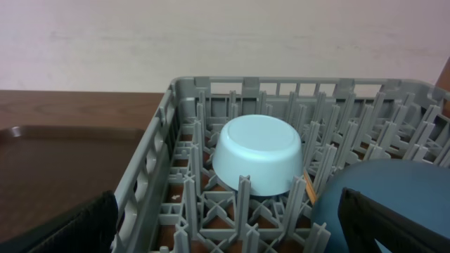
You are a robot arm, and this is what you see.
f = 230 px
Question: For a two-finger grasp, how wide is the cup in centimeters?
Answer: Roughly 10.4 cm

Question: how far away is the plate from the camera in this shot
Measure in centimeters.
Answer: Roughly 20.6 cm

